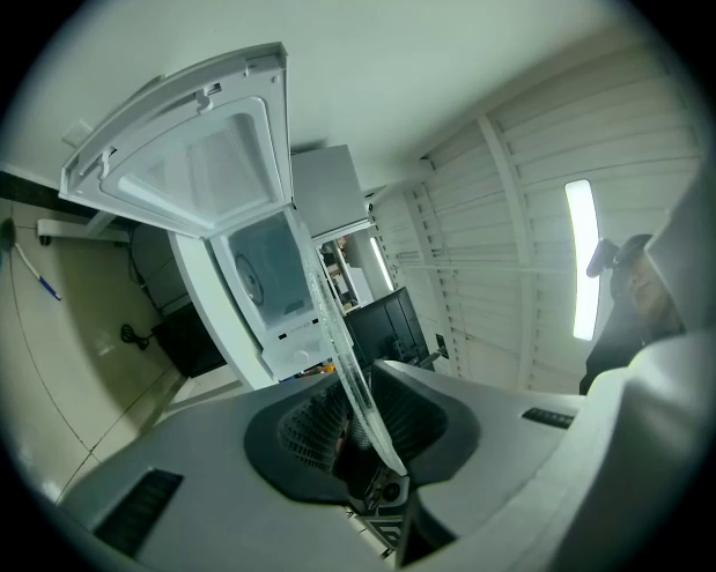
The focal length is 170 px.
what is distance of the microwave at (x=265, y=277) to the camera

It's 63.6cm away.

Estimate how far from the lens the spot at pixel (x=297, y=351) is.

I'd estimate 44.1cm.

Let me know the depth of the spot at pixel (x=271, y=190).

Approximately 29.7cm.

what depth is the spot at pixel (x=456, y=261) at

The spot at pixel (x=456, y=261) sits about 249.0cm away.

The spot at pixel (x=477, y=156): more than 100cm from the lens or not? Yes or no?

yes

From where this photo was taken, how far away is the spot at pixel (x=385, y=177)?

Roughly 177.3cm from the viewpoint.

